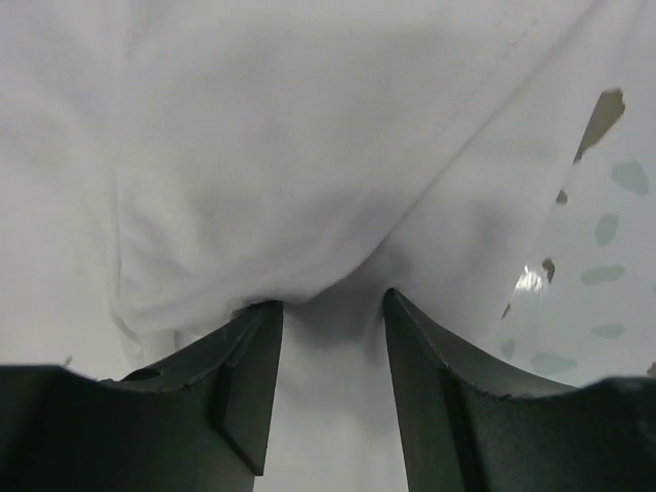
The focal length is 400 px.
The camera is separated from the spot at (414,378) by 9.6 centimetres.
The camera is separated from the spot at (411,452) by 10.0 centimetres.
The camera is separated from the spot at (140,25) by 12.9 centimetres.
The camera is separated from the spot at (334,375) by 17.0 centimetres.
The camera is separated from the spot at (373,257) by 14.9 centimetres.
